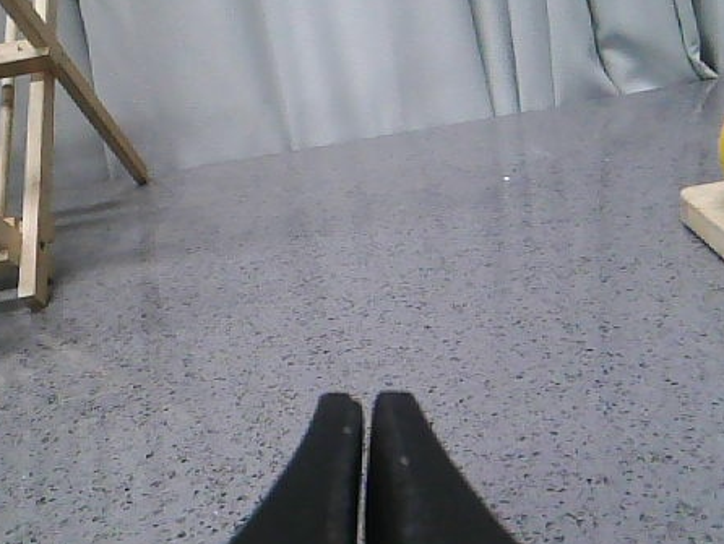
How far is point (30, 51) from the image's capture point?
0.538 meters

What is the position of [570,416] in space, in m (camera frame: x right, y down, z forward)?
(0.075, 0.052, 0.292)

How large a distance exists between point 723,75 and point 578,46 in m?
0.137

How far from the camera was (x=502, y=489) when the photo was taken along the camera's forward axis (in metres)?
0.264

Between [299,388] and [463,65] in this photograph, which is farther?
[463,65]

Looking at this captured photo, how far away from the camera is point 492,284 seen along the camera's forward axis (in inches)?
15.94

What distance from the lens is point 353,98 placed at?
2.458 ft

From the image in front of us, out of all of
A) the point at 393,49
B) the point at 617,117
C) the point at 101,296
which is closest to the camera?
the point at 101,296

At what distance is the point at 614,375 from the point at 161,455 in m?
0.178

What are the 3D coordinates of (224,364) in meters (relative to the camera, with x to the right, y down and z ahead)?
(-0.064, 0.043, 0.378)

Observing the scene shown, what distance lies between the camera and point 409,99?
743 millimetres

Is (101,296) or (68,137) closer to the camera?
(101,296)

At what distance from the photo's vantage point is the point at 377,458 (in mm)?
94

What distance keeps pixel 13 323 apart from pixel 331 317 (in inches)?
7.93

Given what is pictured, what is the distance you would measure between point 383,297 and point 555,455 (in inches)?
6.22

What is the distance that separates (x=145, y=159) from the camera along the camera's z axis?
75.8cm

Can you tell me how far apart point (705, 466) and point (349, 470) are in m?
0.203

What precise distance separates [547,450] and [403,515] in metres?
0.208

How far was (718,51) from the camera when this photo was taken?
28.36 inches

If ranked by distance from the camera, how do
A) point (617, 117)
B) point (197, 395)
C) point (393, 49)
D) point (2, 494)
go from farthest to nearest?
point (393, 49) → point (617, 117) → point (197, 395) → point (2, 494)

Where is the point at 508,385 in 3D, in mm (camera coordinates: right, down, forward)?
(58, 45, 319)

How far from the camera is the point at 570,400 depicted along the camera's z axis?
0.990 ft
